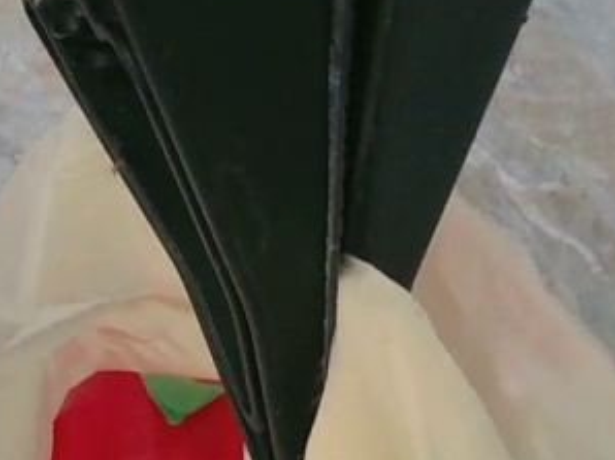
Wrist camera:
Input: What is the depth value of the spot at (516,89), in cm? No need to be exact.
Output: 51 centimeters.
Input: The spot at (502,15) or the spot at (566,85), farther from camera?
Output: The spot at (566,85).
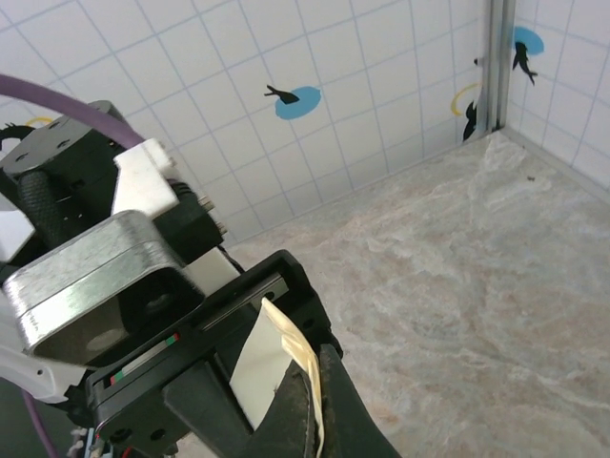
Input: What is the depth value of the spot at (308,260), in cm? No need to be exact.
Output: 65 centimeters.
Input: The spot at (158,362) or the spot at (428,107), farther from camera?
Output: The spot at (428,107).
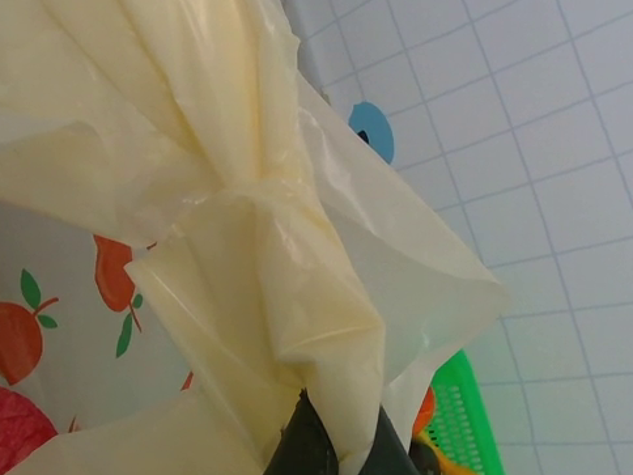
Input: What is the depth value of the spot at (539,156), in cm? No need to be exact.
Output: 53 centimeters.
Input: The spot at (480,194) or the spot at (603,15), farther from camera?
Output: The spot at (480,194).
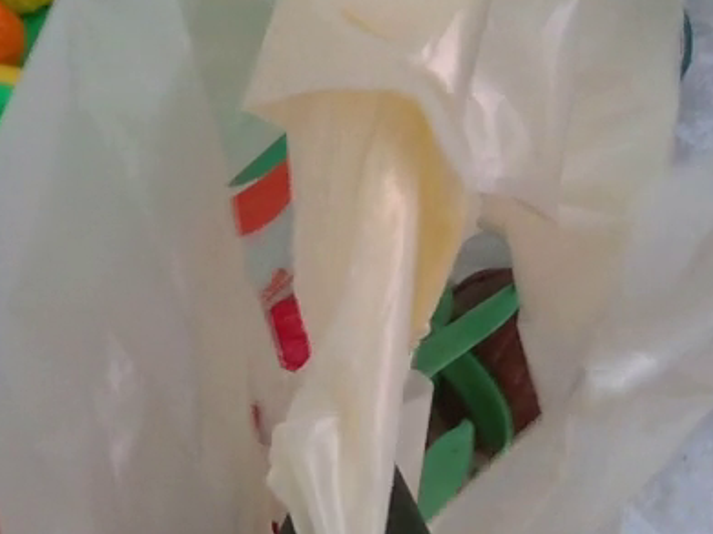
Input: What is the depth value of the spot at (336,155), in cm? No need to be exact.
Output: 8 centimeters.
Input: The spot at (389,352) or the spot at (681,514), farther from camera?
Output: The spot at (681,514).
